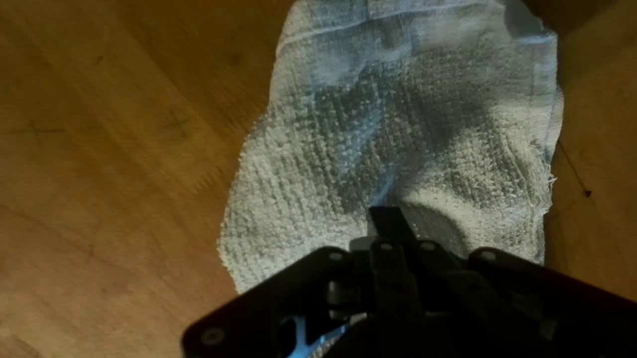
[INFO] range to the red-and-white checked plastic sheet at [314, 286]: not visible
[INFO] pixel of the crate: can't see any crate
[INFO] the cloth at [298, 198] distance from lens: 160 mm
